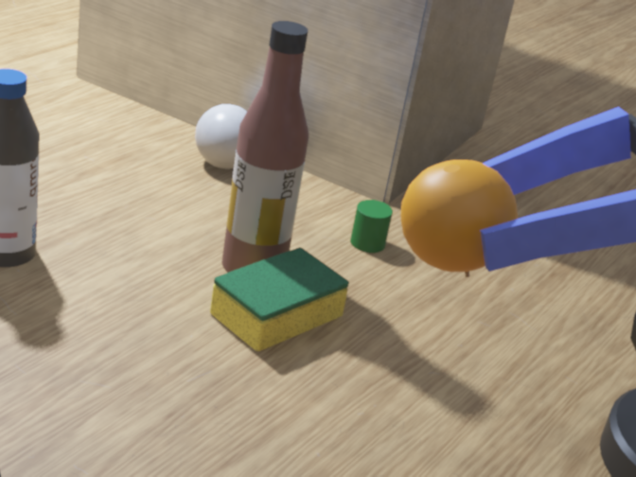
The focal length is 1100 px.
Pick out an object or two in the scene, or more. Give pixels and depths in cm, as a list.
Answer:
- ball (220, 134): 112.1 cm
- bottle (6, 173): 90.3 cm
- sponge (278, 298): 90.8 cm

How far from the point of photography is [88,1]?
49.02 inches

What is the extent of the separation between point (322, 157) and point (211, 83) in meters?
0.150

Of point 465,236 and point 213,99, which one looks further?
point 213,99

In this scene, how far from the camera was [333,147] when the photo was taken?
1.156 m

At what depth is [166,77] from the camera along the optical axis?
1232mm

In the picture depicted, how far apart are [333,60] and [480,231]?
1.912 feet

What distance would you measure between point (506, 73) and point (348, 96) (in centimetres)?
47.8

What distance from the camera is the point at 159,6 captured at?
119.8 centimetres

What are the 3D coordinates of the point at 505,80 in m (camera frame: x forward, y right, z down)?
(1.507, 0.257, -0.216)

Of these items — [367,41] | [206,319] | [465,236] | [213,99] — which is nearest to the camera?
[465,236]

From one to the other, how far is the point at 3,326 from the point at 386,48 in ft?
1.490

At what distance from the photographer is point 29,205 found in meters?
0.933

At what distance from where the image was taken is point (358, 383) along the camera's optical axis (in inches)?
35.00

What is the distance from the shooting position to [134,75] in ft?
4.112

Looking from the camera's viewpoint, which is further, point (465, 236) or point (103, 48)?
point (103, 48)

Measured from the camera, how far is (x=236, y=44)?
3.830 ft

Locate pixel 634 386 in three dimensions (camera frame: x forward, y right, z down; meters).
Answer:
(0.945, 0.272, 0.127)
